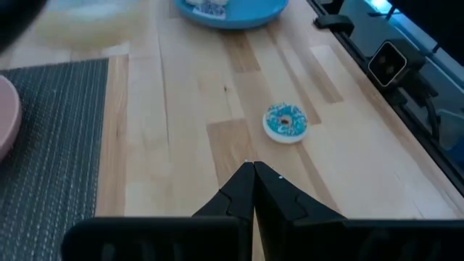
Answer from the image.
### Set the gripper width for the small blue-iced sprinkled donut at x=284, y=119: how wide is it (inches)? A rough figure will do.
2

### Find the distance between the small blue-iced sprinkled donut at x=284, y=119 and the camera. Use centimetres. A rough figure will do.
26

